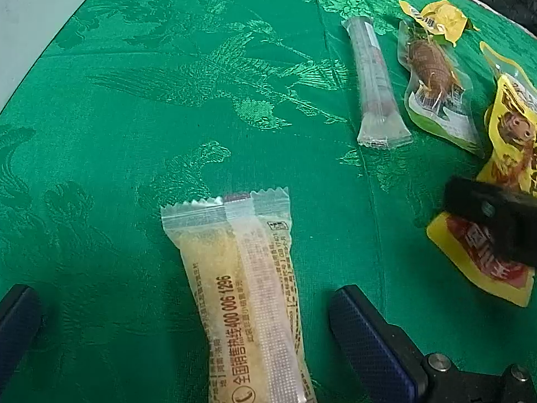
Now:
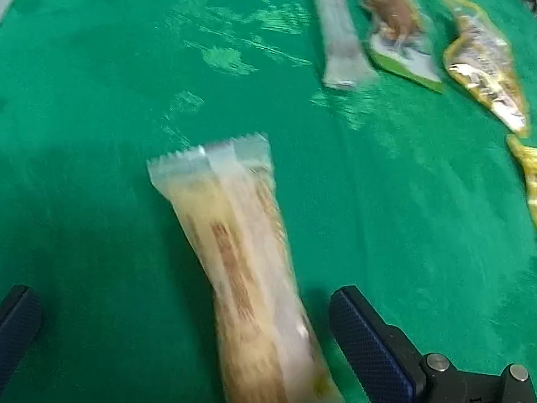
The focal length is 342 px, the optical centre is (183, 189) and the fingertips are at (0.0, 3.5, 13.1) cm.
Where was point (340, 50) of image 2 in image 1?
[375, 107]
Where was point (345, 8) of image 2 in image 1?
[383, 65]
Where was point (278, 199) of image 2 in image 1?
[293, 257]
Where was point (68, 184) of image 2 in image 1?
[81, 220]
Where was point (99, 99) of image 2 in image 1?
[125, 140]
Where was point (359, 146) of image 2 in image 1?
[386, 208]
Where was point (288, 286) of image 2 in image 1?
[292, 349]
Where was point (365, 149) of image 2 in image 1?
[393, 212]
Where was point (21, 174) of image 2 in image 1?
[37, 204]
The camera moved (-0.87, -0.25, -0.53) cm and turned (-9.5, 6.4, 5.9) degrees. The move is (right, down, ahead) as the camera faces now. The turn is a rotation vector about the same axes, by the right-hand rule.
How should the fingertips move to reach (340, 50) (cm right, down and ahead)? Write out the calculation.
Same point in image 1: (375, 107)
Lens distortion: too large to triangulate
Depth ≈ 16.9 cm
Right of the camera ≈ 9.0 cm
Down from the camera ≈ -7.9 cm
Offset = (right, down, depth) − fingertips = (9.0, -7.9, 16.9) − (0.0, 3.5, 13.1) = (9.0, -11.4, 3.8) cm
Between the fingers? no
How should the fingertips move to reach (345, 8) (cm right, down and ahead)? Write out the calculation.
Same point in image 1: (383, 65)
Lens distortion: too large to triangulate
Depth ≈ 18.4 cm
Right of the camera ≈ 10.7 cm
Down from the camera ≈ -11.9 cm
Offset = (right, down, depth) − fingertips = (10.7, -11.9, 18.4) − (0.0, 3.5, 13.1) = (10.7, -15.4, 5.3) cm
Between the fingers? no
